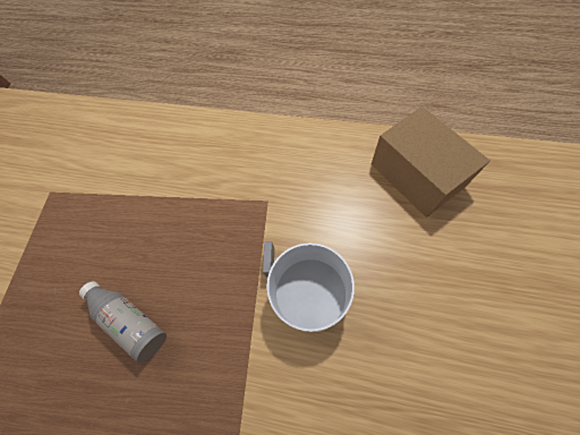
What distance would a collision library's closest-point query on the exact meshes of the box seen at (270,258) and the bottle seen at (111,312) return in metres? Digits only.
0.183

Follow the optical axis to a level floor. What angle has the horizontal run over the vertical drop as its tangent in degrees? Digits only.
23

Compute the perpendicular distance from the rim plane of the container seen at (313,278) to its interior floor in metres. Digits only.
0.081

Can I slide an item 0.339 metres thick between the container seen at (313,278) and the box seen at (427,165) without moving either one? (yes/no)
No

